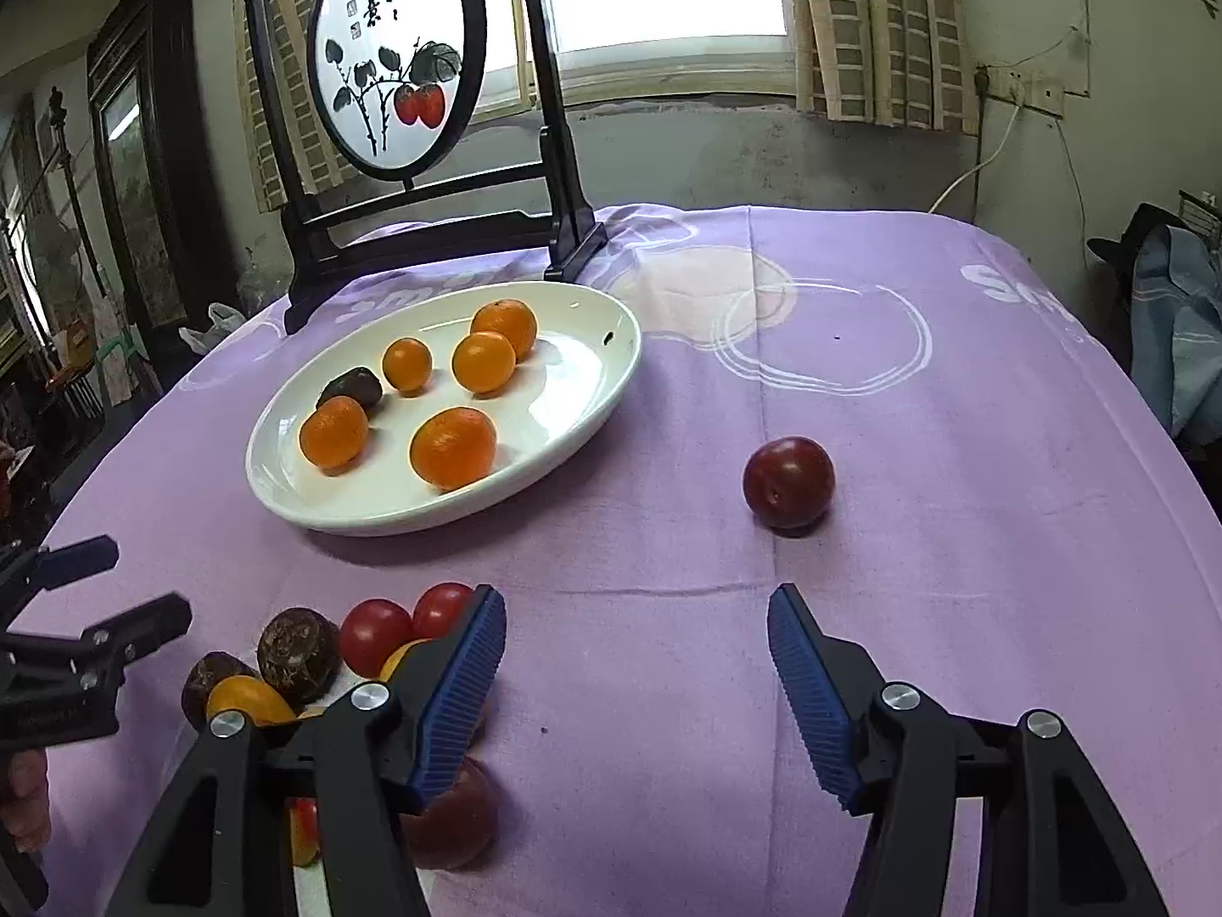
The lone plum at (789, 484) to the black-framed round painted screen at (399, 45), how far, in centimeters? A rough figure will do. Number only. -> 50
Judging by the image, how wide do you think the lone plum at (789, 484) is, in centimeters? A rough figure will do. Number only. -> 4
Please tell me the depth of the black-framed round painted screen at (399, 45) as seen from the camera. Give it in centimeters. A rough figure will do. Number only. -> 33
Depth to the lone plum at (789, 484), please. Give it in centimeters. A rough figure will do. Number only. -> 20
